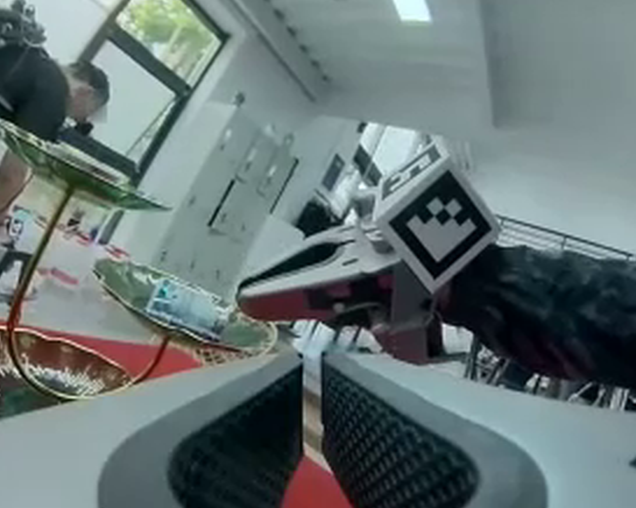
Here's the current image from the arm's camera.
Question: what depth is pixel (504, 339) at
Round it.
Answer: Roughly 0.25 m from the viewpoint.

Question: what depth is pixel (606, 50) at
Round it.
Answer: Roughly 1.57 m from the viewpoint.

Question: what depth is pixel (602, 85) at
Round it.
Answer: Roughly 1.86 m from the viewpoint.

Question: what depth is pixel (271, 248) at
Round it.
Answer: Roughly 3.35 m from the viewpoint.

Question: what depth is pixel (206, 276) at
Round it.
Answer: Roughly 2.90 m from the viewpoint.

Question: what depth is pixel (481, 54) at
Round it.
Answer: Roughly 1.90 m from the viewpoint.

